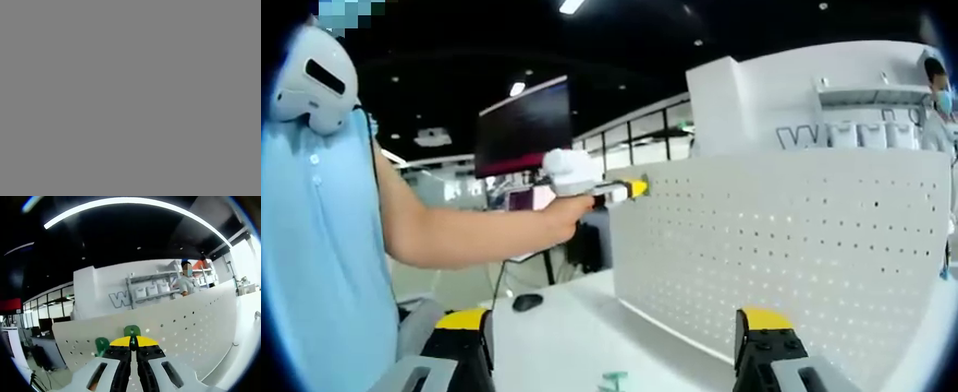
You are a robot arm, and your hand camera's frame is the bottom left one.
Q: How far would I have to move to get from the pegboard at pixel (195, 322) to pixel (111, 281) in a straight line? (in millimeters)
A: That's roughly 2675mm.
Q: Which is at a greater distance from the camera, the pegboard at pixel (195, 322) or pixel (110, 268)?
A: It would be pixel (110, 268).
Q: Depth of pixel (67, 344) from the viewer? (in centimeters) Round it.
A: I'd say 11cm.
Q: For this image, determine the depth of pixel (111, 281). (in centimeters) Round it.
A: 265cm from the camera.
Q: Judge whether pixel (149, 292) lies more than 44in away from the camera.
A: Yes.
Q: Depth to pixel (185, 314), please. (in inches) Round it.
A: 6in or so.
